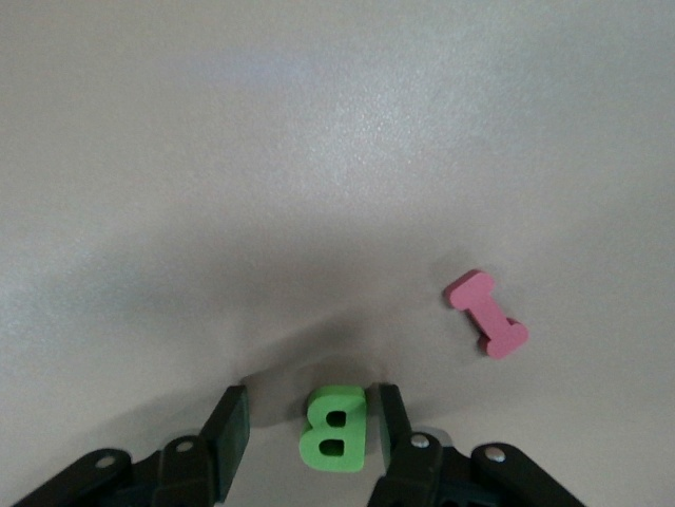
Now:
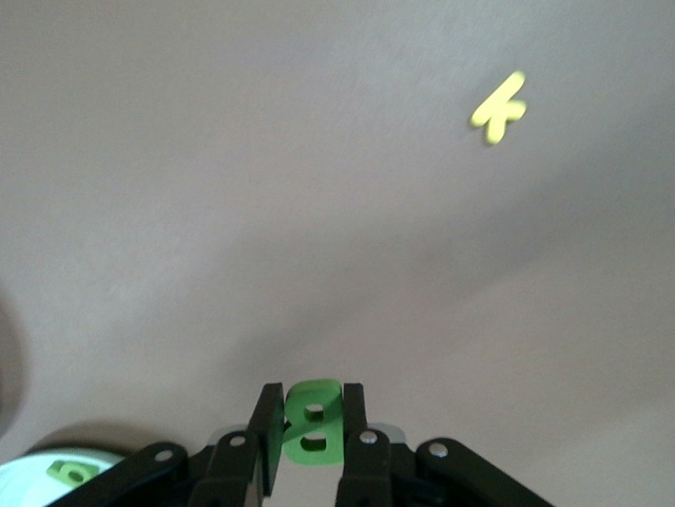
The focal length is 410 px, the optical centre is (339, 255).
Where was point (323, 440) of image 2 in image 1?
moved
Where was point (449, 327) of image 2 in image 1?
out of view
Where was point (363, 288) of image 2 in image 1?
out of view
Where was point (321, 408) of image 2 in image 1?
moved
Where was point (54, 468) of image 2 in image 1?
out of view
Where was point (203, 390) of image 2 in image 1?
out of view
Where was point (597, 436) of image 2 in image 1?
out of view
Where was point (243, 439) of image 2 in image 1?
on the gripper
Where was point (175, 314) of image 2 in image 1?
out of view
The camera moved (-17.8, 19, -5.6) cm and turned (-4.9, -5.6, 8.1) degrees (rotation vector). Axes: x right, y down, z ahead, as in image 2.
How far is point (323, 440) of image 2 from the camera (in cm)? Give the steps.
Match in image 1: it moved, so can't triangulate
Depth by eye ≈ 15.4 cm
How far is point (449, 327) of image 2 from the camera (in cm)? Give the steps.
Match in image 1: out of view, so can't triangulate
Depth by eye ≈ 26.8 cm
